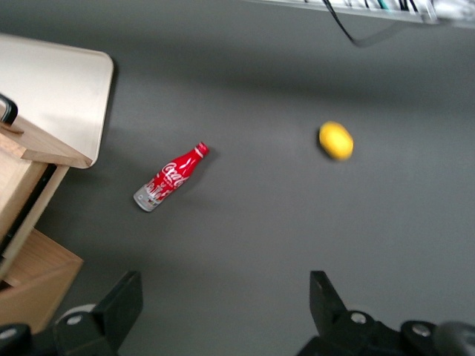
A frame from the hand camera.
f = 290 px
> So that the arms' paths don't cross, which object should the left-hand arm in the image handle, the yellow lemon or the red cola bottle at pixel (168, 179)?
The red cola bottle.
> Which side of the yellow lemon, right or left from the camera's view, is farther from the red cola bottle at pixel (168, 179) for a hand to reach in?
Right.
